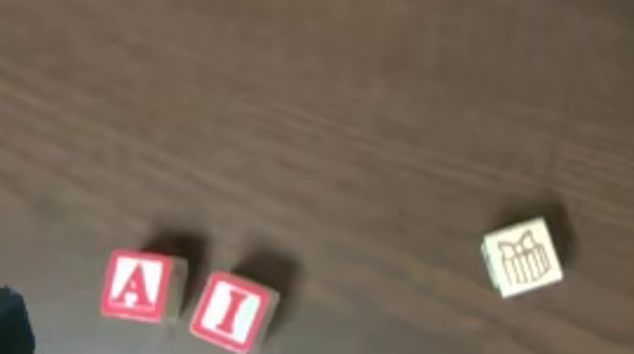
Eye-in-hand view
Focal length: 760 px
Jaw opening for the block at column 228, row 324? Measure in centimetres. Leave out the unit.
3.4
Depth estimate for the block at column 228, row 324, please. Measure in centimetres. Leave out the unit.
35.7
